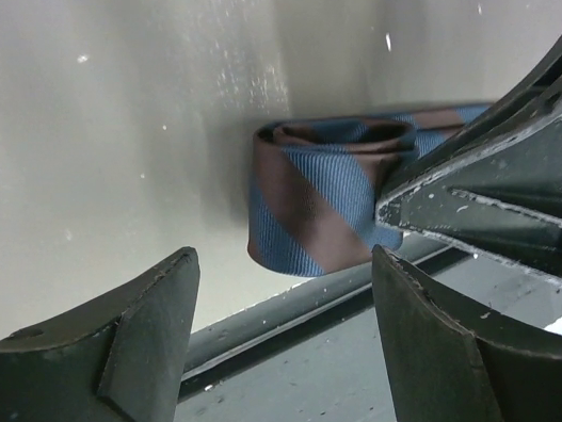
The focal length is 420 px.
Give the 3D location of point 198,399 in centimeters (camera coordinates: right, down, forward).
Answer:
(-4.7, 10.8, 23.9)

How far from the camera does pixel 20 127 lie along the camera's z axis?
15.5cm

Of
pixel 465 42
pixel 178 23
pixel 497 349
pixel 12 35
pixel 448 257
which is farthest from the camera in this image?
pixel 448 257

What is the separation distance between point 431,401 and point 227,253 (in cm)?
14.0

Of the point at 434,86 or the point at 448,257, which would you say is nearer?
the point at 434,86

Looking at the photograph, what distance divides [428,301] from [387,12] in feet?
0.529

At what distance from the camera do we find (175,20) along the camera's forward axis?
0.538 feet

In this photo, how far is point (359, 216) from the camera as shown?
0.579 feet

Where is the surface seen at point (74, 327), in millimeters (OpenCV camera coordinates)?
(-39, 22, 78)

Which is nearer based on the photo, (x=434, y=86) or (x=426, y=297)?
(x=426, y=297)

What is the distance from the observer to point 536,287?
34.1 cm

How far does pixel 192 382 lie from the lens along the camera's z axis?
24.0 centimetres

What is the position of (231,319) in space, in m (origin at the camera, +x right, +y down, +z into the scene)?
(-0.028, 0.061, 0.238)

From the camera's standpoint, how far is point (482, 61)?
23.7cm

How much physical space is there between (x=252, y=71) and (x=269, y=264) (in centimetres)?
8.6

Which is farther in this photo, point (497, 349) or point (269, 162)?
point (269, 162)

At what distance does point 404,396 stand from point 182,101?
138mm

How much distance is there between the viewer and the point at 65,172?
0.167 meters

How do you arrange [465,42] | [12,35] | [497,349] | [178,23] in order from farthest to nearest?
[465,42] > [178,23] > [12,35] > [497,349]

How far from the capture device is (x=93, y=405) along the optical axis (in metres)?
0.071

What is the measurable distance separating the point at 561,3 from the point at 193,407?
0.324m

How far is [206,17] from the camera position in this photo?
168 mm
